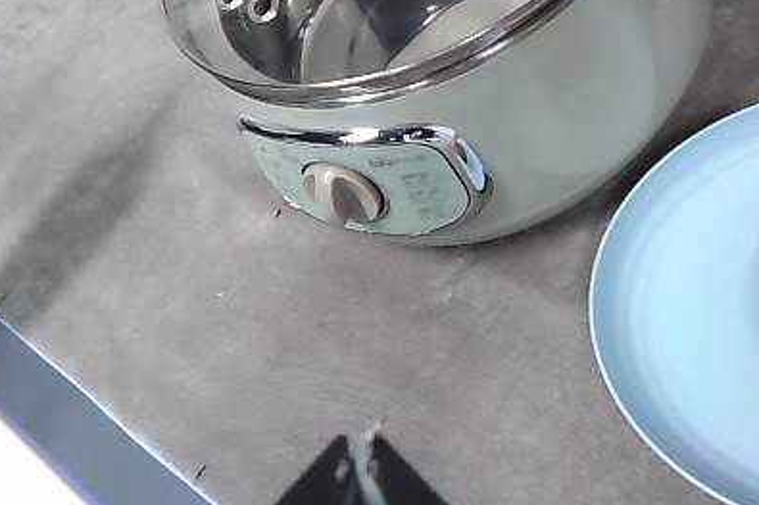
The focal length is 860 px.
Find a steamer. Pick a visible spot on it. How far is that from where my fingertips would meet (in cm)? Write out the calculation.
Where the fingertips would meet: pixel (358, 458), depth ≈ 13.4 cm
Steamer: pixel (498, 83), depth ≈ 34.2 cm
Ahead = object depth - fingertip depth = 34.2 - 13.4 = 20.8 cm
Right of the fingertips ≈ 5.5 cm
Down from the fingertips ≈ -10.8 cm
Straight-line distance = √(ahead² + right² + down²) = √(20.8² + 5.5² + (-10.8)²) = 24.1 cm
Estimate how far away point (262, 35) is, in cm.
45.3
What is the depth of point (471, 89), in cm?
34.1
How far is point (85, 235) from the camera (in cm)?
57.8
